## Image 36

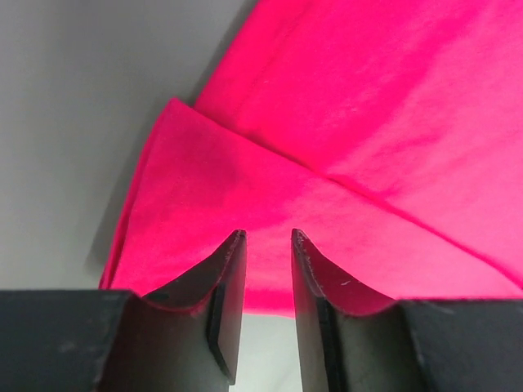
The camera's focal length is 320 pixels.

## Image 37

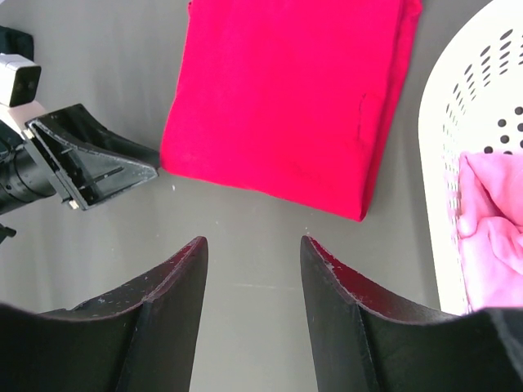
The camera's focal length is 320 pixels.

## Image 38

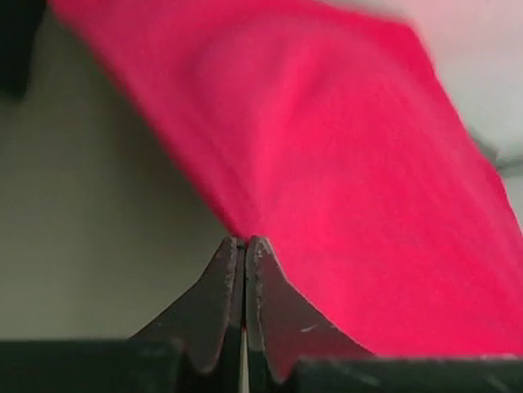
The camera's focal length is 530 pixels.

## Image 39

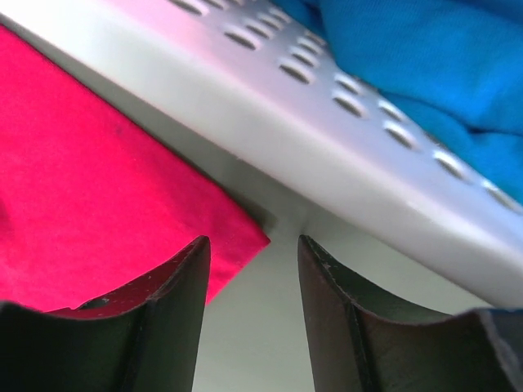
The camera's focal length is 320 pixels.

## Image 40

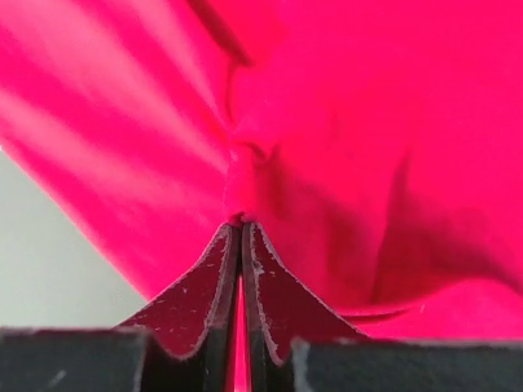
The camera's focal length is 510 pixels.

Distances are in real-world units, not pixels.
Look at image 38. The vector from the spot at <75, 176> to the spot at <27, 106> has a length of 7 centimetres.
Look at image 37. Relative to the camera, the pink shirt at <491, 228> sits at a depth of 19 centimetres.
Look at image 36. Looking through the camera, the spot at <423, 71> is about 17 centimetres away.
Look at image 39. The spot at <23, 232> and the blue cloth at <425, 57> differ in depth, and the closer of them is the blue cloth at <425, 57>.
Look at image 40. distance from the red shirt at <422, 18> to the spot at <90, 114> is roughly 12 centimetres
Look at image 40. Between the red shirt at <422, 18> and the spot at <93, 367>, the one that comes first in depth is the spot at <93, 367>.
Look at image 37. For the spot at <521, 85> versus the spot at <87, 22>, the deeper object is the spot at <87, 22>.
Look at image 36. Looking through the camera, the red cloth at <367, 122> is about 17 centimetres away.
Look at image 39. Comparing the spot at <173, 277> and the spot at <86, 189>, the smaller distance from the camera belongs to the spot at <173, 277>.
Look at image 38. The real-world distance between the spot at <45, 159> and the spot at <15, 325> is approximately 13 centimetres.
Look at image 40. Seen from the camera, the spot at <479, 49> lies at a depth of 15 centimetres.
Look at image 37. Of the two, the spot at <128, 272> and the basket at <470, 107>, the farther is the spot at <128, 272>.
